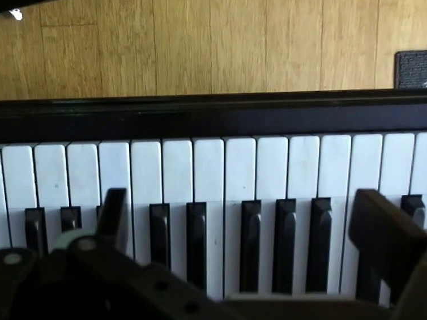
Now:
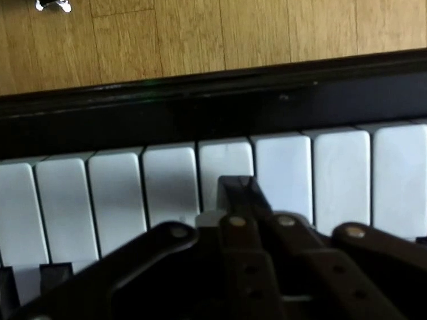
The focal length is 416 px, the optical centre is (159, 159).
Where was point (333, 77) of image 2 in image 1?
[149, 110]
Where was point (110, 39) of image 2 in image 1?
[56, 47]
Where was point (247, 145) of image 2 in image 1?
[94, 145]
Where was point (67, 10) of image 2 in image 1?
[18, 18]
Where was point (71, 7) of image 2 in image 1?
[22, 16]
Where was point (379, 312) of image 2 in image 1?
on the gripper
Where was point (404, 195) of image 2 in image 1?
[179, 178]
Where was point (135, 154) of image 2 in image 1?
[30, 146]
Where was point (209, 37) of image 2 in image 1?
[144, 53]
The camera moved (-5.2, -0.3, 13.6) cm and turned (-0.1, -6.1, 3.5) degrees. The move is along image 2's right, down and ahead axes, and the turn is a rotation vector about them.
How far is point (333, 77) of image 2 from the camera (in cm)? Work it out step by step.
Same point in image 1: (149, 110)
Lens distortion: small
Without the rotation = (149, 110) rotated by (0.1, 6.1, -3.5) degrees = (190, 108)
Parallax in x = 190 - 333 = -143 px
Pixels from centre = 190 - 159 = 31 px
Depth = (focal length * move right - pixels from centre * move ahead) / parallax = (416 * (-5.2) - 31 * 13.6) / (-143) = (-2163.2 - 421.6) / (-143) = -2584.8 / (-143) = 18.1 cm
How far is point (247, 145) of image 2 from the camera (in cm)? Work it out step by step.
Same point in image 1: (94, 145)
Lens distortion: small
Without the rotation = (94, 145) rotated by (0.1, 6.1, -3.5) degrees = (138, 147)
Parallax in x = 138 - 247 = -109 px
Pixels from centre = 138 - 159 = -21 px
Depth = (focal length * move right - pixels from centre * move ahead) / parallax = (416 * (-5.2) - (-21) * 13.6) / (-109) = (-2163.2 - (-285.6)) / (-109) = -1877.6 / (-109) = 17.2 cm
